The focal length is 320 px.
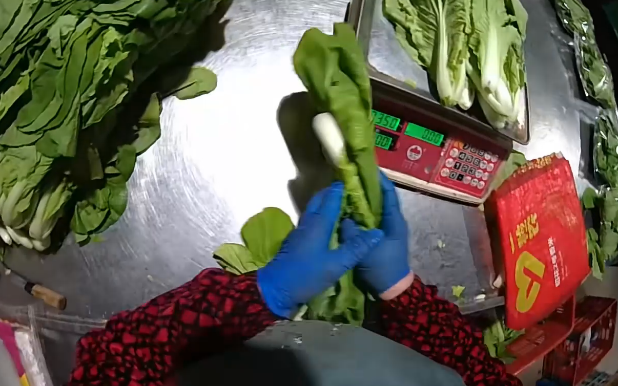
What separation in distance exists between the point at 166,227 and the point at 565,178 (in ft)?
2.760

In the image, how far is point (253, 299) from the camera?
263mm

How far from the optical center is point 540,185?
0.549 meters

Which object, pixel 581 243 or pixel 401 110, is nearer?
pixel 401 110

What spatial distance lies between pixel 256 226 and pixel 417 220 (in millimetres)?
261

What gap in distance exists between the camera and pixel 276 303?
0.857ft

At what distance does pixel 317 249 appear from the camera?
27.8 cm

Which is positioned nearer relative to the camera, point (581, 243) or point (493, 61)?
point (493, 61)

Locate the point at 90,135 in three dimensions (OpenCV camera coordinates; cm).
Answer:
(-28.3, -7.7, 33.4)

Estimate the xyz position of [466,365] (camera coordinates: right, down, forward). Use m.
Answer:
(0.187, 0.201, 0.297)

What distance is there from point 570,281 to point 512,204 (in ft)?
0.985

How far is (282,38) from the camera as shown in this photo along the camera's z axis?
49.4 centimetres

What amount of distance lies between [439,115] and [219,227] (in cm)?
36.5

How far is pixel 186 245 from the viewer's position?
43.4cm

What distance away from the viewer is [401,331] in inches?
13.06

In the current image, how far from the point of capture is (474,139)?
1.478 ft

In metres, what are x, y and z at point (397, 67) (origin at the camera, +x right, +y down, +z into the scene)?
(0.125, -0.178, 0.410)

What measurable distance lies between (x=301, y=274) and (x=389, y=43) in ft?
1.130

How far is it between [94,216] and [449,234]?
58.1 cm

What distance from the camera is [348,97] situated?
325 mm
